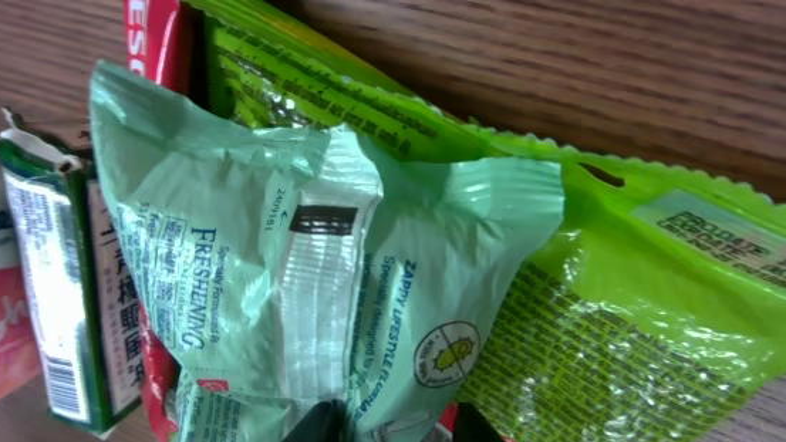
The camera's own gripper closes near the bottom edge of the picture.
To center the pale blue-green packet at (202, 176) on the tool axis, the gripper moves 4 cm left and 5 cm up.
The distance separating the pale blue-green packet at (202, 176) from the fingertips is 6 cm.
